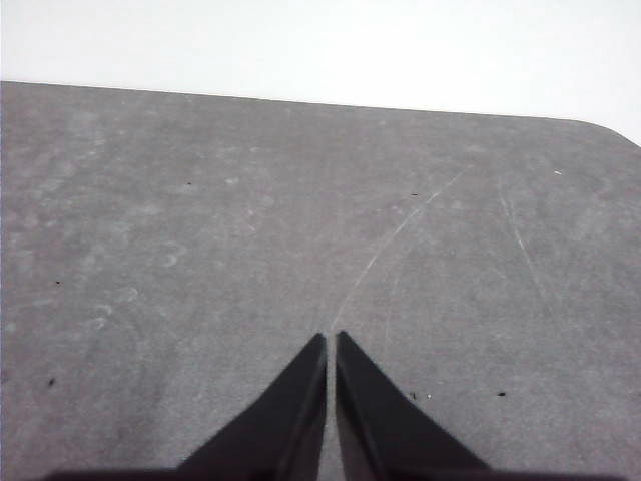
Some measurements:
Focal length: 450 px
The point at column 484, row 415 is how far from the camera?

10 inches

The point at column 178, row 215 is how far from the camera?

15 inches

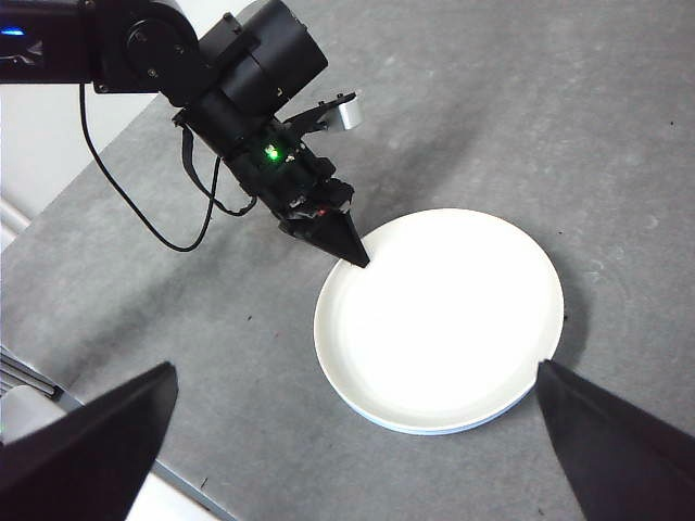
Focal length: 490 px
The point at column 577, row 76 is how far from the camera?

22 inches

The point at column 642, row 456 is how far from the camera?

3 inches

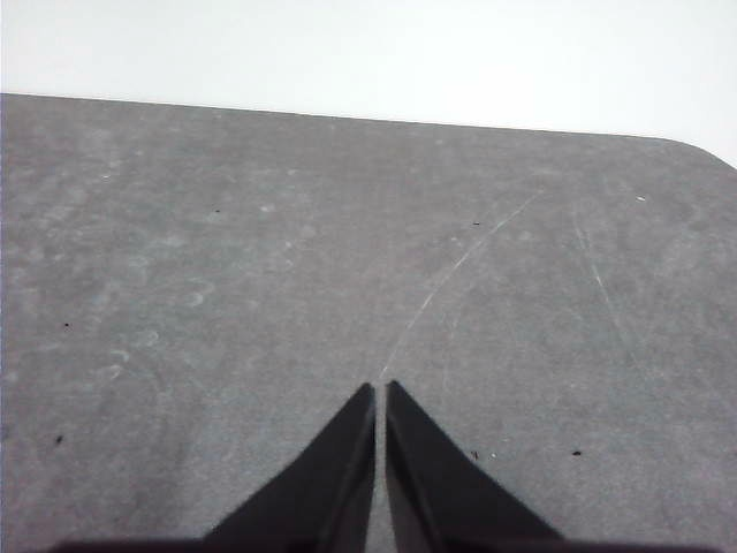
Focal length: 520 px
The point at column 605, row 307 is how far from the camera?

15 inches

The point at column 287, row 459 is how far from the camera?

10 inches

